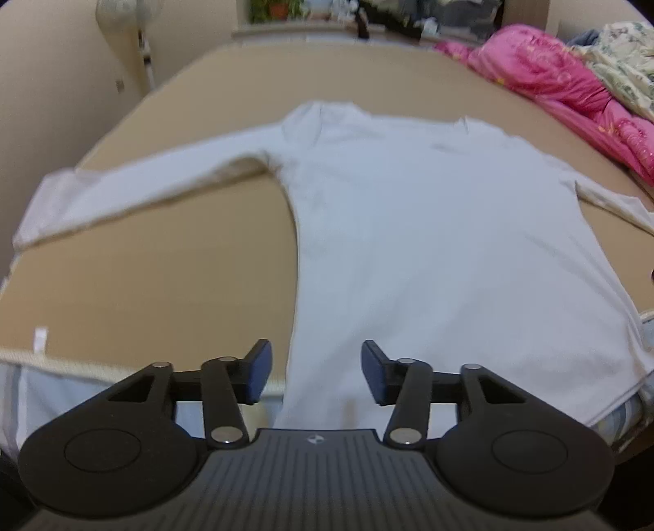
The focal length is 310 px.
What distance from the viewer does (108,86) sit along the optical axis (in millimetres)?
1339

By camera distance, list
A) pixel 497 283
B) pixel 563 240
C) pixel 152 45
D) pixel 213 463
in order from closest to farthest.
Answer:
pixel 213 463 < pixel 497 283 < pixel 563 240 < pixel 152 45

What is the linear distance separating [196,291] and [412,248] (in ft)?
0.636

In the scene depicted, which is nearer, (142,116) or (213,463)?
(213,463)

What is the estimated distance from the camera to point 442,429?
0.156 metres

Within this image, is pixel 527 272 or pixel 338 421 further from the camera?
pixel 527 272

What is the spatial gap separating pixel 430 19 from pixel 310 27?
895 millimetres

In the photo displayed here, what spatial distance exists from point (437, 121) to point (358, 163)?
27.5 cm

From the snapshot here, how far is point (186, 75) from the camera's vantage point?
2.512ft

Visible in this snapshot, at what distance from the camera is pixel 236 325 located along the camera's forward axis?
0.718 feet

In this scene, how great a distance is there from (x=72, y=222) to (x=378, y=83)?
0.722 meters

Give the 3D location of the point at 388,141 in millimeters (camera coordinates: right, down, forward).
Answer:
(97, -183, 400)

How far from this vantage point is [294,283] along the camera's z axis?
0.245 metres

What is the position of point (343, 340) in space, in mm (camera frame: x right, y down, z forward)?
(16, 49, 212)

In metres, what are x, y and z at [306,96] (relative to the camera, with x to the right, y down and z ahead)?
(-0.028, -0.356, 0.555)

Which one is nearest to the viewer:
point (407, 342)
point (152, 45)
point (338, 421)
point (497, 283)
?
point (338, 421)

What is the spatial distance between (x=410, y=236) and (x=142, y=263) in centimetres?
25.6

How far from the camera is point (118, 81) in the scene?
1404mm

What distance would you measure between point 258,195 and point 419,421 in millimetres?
296

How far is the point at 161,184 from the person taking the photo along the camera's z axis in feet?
1.106

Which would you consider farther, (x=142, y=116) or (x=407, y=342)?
(x=142, y=116)

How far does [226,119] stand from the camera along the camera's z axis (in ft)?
1.552

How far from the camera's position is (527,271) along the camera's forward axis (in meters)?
0.259
